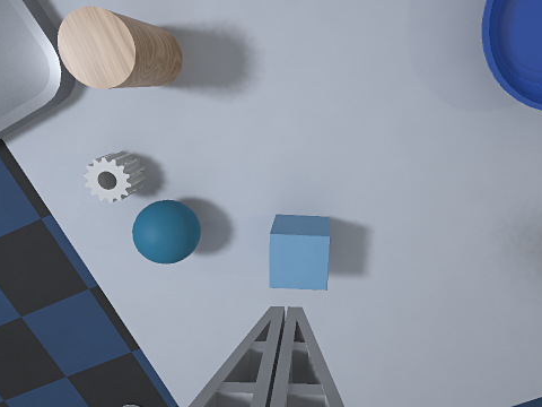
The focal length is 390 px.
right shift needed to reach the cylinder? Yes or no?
no
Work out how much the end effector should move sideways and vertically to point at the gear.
left: 109mm, up: 16mm
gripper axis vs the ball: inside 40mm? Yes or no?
no
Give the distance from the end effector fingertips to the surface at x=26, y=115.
219mm
